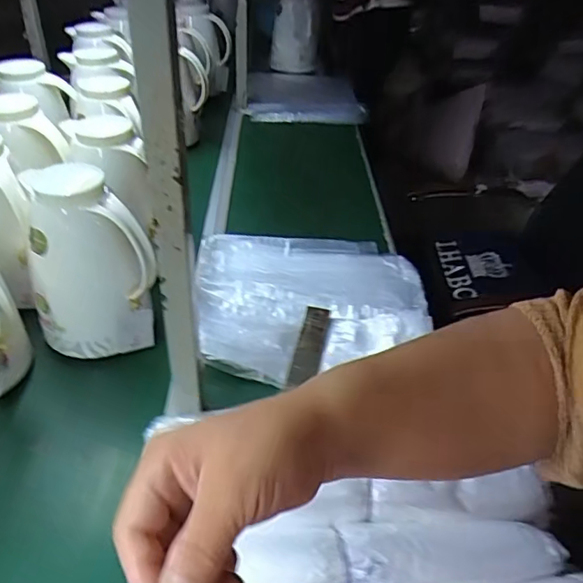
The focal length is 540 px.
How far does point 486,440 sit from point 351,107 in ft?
5.170

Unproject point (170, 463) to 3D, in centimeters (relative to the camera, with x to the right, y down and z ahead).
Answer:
(-5.5, 7.8, 24.2)

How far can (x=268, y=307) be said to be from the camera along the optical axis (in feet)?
2.880

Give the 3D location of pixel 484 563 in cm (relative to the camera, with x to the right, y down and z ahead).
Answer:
(17.7, 24.9, 49.2)

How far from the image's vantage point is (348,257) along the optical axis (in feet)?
3.429

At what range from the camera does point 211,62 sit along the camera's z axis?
5.448 feet

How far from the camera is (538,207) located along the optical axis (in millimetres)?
1684

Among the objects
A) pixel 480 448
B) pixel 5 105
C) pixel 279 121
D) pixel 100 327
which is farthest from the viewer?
pixel 279 121

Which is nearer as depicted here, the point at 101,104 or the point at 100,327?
the point at 100,327

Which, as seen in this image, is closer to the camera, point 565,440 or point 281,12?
point 565,440

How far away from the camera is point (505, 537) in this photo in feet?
1.706

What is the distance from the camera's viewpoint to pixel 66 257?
70.5cm

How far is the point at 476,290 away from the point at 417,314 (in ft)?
1.862

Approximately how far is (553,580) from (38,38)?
1725mm

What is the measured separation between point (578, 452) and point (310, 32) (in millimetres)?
1890

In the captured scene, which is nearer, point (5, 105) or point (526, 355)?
point (526, 355)

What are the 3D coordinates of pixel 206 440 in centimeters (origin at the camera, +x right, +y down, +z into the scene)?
(-3.9, 6.9, 24.5)

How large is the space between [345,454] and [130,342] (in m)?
0.580

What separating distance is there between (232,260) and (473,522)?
62.7cm

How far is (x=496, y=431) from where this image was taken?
313 millimetres

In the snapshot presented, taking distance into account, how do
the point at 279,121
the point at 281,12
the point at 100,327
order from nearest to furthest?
the point at 100,327 → the point at 279,121 → the point at 281,12

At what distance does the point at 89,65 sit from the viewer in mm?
1175

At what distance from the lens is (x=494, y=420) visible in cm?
31.2
